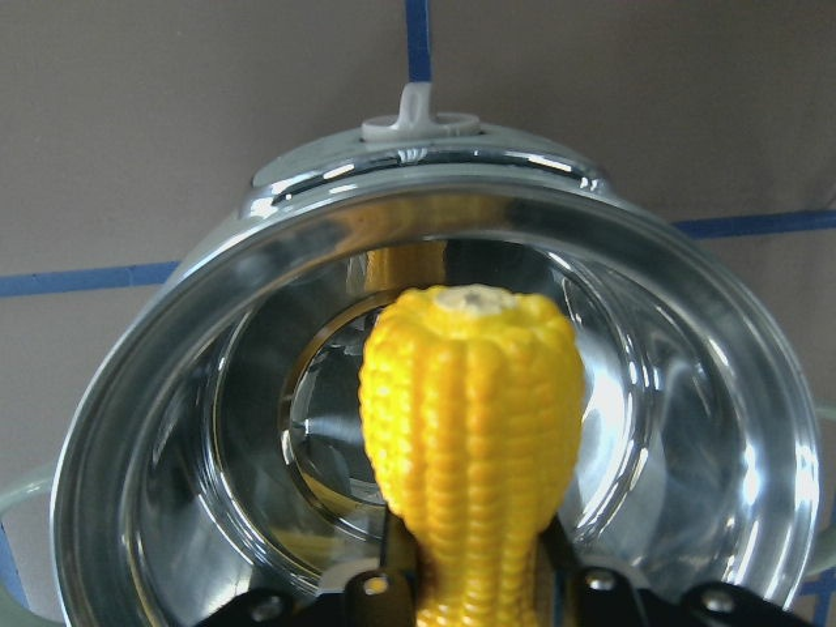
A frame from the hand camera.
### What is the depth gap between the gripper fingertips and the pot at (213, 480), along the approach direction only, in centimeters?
~8.5 centimeters

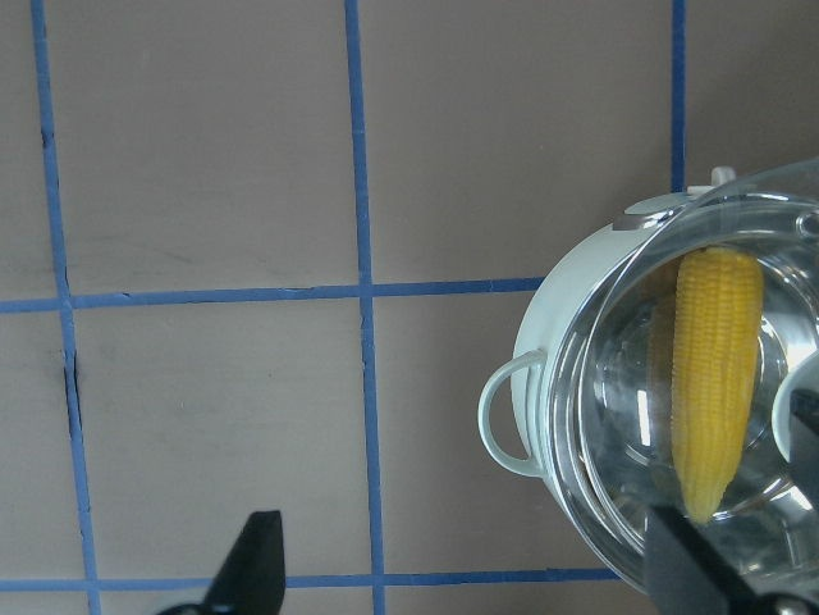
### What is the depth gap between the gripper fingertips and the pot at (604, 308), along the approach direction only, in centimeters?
~17.3 centimeters

